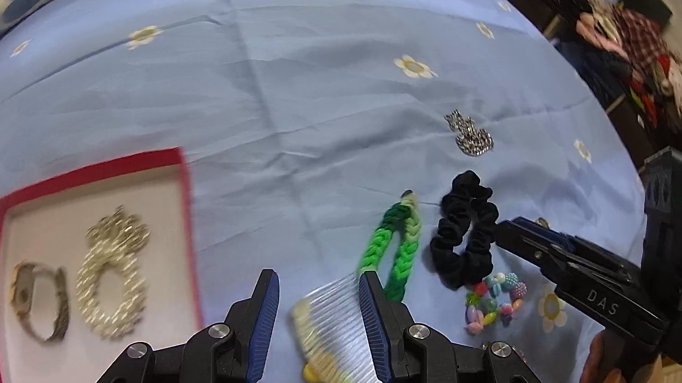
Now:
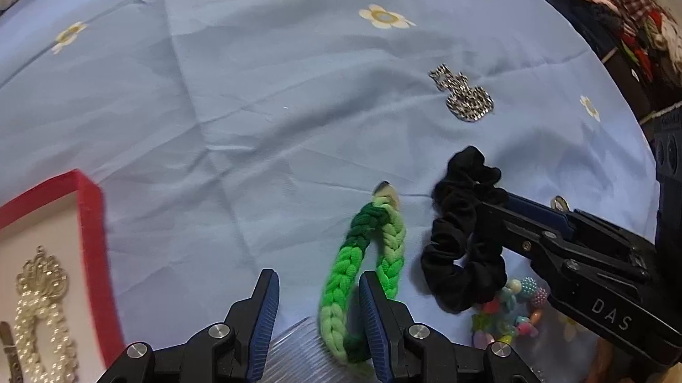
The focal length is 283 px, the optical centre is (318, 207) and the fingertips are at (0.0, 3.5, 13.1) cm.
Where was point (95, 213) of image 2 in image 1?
[182, 186]
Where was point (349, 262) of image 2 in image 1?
[382, 238]
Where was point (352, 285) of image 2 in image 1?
[384, 254]
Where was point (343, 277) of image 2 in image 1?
[378, 248]
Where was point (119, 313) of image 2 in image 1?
[198, 265]
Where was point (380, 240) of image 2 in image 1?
[403, 229]
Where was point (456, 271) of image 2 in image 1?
[454, 255]
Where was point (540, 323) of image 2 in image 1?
[521, 310]
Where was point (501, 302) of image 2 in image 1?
[489, 287]
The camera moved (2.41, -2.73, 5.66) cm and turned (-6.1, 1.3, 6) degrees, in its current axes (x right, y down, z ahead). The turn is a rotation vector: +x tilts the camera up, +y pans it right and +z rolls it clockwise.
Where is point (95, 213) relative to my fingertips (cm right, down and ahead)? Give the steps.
In image 1: (182, 186)
Lens distortion: too large to triangulate
Estimated depth ~ 11.5 cm
Right of the camera ~ -11.9 cm
Down from the camera ~ 0.3 cm
From the fingertips = (right, down, depth) - fingertips = (-11.9, 0.3, 11.5) - (0.0, 3.5, 13.1) = (-11.9, -3.2, -1.6) cm
Between the fingers? no
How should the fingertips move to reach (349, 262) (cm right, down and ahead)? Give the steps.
In image 1: (382, 238)
Lens distortion: small
Corrected for the turn = (382, 238) rotated by (6.1, -1.3, -6) degrees = (376, 201)
Shift in y = 201 - 262 = -61 px
Pixels from centre = 201 - 207 = -6 px
Depth = (focal length * move down - pixels from centre * move ahead) / shift = (283 * (-2.73) - (-6) * 5.66) / (-61) = (-772.59 - (-33.96)) / (-61) = -738.63 / (-61) = 12.1 cm
Right of the camera = (x - centre x) * depth / focal length = (349 - 318) * 12.1 / 283 = 1.3 cm
Down from the camera = (y - centre y) * depth / focal length = (262 - 207) * 12.1 / 283 = 2.4 cm
From the fingertips = (right, down, depth) - fingertips = (1.3, 2.4, 12.1) - (0.0, 3.5, 13.1) = (1.3, -1.1, -1.0) cm
Between the fingers? maybe
